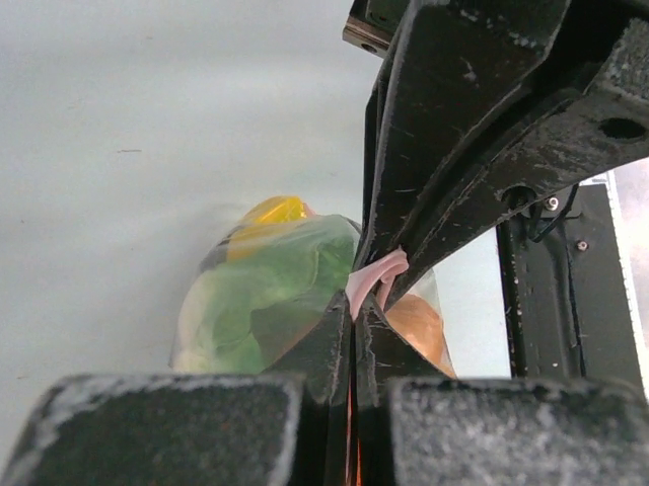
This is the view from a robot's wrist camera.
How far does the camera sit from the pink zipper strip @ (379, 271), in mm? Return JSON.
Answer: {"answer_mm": 131}
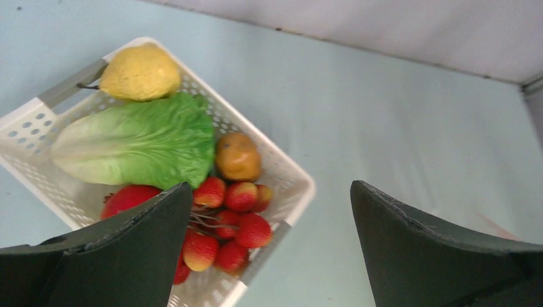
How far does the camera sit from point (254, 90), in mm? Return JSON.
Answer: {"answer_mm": 464}
